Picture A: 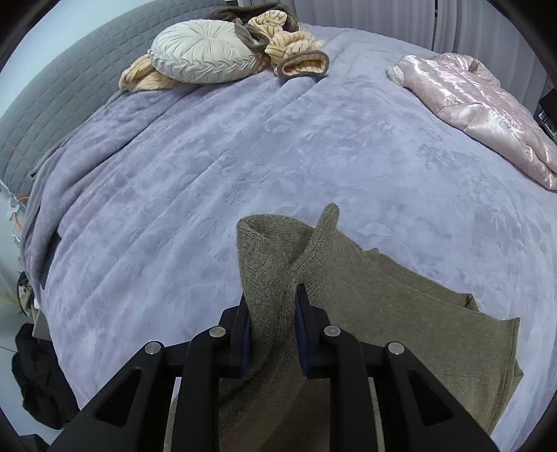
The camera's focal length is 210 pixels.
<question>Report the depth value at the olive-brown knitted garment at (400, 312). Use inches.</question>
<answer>It's 7.0 in away.</answer>
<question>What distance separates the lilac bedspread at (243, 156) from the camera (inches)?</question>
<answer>Roughly 11.7 in.</answer>
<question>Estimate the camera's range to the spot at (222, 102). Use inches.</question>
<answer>Close to 16.7 in.</answer>
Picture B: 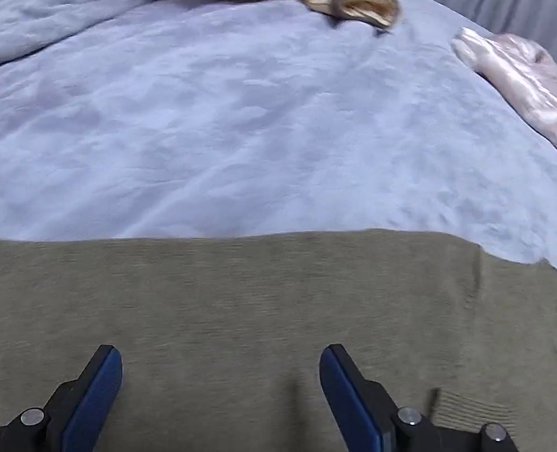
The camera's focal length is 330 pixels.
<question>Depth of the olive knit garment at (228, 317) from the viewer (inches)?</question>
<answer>The depth is 5.7 in.</answer>
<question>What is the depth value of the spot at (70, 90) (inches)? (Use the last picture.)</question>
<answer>About 9.7 in from the camera.</answer>
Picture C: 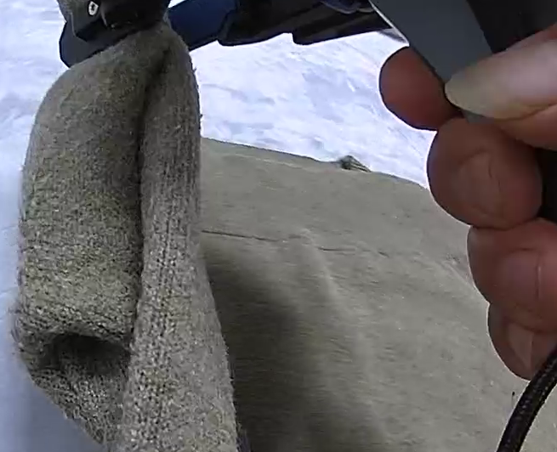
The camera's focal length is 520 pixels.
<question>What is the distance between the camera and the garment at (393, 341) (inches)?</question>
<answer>About 10.6 in from the camera.</answer>
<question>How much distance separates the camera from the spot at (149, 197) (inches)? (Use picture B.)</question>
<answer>Estimated at 7.2 in.</answer>
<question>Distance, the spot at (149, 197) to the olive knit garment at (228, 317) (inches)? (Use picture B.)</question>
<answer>About 3.5 in.</answer>
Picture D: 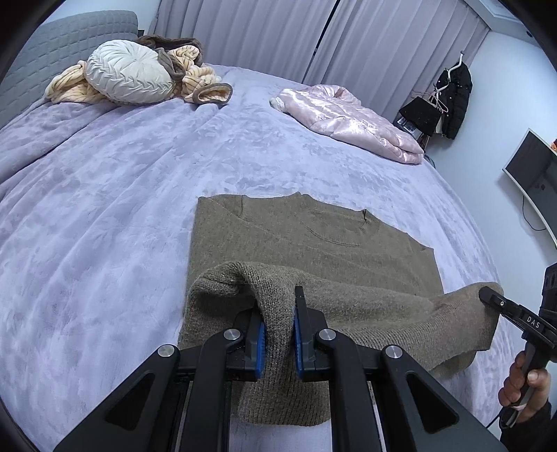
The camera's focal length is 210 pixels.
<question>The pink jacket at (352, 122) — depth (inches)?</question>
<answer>The depth is 24.3 in.</answer>
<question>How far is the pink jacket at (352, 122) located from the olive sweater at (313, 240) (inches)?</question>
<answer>Straight line: 20.8 in.</answer>
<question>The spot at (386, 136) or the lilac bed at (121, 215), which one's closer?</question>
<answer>The lilac bed at (121, 215), it seems.</answer>
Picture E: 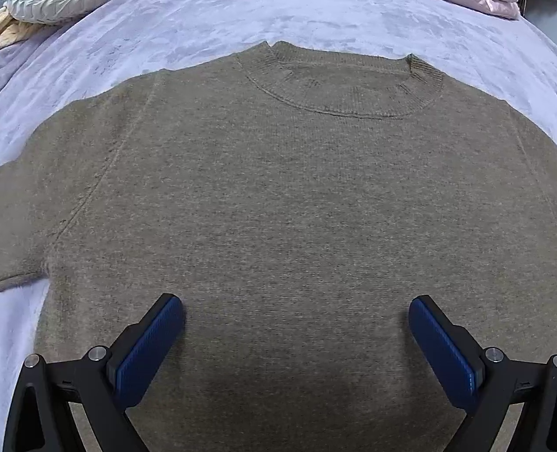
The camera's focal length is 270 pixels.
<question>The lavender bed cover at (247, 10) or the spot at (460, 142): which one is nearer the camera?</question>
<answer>The closer one is the spot at (460, 142).</answer>
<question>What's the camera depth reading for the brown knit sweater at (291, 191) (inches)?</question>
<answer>About 5.8 in.</answer>
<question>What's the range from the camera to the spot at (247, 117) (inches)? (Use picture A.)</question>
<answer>Estimated at 14.6 in.</answer>
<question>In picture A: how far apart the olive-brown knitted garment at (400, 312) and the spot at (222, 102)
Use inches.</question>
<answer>Best guess: 20.8 in.</answer>
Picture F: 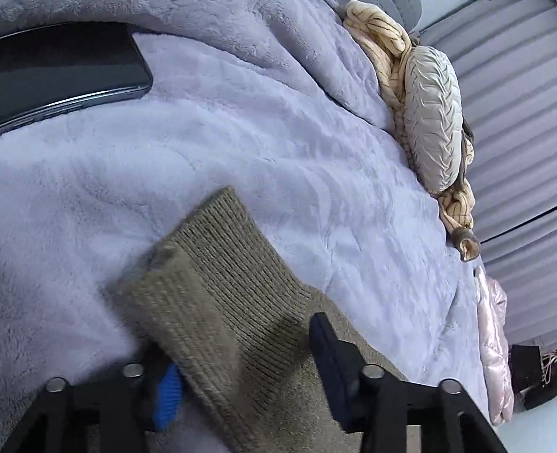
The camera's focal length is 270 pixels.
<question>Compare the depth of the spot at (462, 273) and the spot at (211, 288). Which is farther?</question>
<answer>The spot at (462, 273).</answer>
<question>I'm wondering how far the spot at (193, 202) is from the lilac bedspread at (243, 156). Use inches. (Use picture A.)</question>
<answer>Roughly 3.8 in in a straight line.</answer>
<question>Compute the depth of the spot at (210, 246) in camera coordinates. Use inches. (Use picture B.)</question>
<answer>The spot at (210, 246) sits about 6.4 in away.</answer>
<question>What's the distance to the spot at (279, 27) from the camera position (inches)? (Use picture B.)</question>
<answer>About 16.3 in.</answer>
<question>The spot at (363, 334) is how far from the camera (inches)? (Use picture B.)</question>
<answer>Roughly 5.9 in.</answer>
